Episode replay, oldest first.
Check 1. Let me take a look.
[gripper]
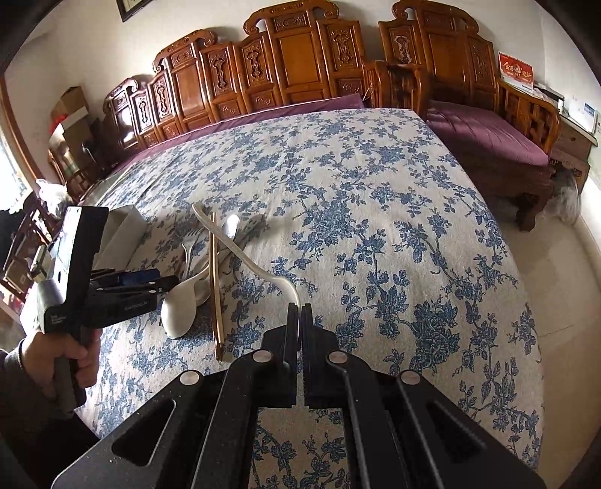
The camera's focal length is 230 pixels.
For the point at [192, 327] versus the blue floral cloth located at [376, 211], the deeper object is the blue floral cloth located at [376, 211].
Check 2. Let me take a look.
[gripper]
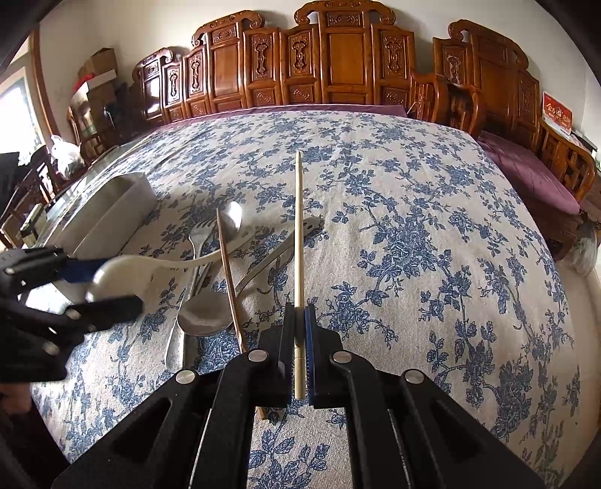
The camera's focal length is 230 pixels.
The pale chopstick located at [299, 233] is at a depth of 160 millimeters.
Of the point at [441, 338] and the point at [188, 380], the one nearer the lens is the point at [188, 380].
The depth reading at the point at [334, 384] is 70 millimeters.
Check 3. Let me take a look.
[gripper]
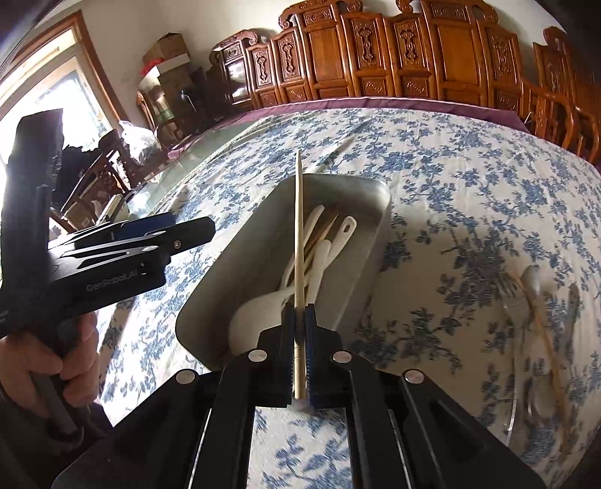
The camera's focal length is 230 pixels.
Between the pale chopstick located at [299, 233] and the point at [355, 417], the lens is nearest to the point at [355, 417].
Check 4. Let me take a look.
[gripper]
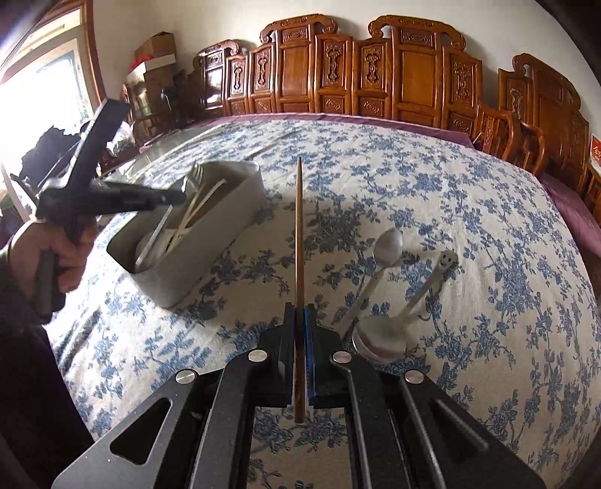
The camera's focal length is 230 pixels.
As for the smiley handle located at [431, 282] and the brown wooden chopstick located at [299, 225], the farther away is the smiley handle.
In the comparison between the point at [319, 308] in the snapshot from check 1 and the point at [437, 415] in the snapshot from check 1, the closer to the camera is the point at [437, 415] in the snapshot from check 1.
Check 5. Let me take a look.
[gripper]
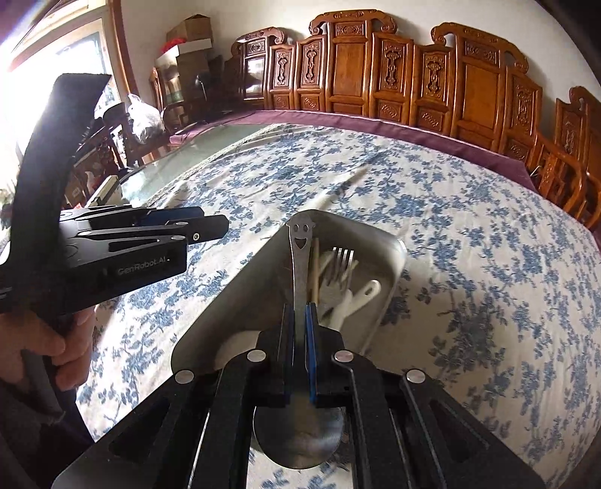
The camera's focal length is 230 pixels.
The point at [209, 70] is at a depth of 1346 millimeters.
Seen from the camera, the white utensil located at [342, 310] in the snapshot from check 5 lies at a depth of 210 millimeters.
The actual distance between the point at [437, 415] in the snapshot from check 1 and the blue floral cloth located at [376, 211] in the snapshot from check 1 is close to 256 millimeters.
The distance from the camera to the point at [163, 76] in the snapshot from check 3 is 1159 millimeters.
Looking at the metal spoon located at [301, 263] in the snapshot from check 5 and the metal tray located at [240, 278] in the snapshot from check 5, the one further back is the metal tray.
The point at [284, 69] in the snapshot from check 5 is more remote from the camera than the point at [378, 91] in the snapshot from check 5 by 205 millimeters.
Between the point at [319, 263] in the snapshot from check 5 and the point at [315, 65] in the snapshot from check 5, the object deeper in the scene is the point at [315, 65] in the snapshot from check 5.
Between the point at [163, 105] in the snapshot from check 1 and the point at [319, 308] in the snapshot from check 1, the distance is 1711 millimeters.
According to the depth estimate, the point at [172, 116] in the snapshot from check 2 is 1272 millimeters from the camera.
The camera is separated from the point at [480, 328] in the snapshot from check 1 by 158 millimeters.
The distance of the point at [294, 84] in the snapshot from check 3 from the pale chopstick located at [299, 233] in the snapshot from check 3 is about 1402 millimeters.
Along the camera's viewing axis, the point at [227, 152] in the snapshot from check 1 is 502 millimeters out.
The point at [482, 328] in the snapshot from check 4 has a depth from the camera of 153 millimeters.
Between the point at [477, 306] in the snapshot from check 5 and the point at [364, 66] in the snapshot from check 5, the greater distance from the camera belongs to the point at [364, 66] in the snapshot from check 5.
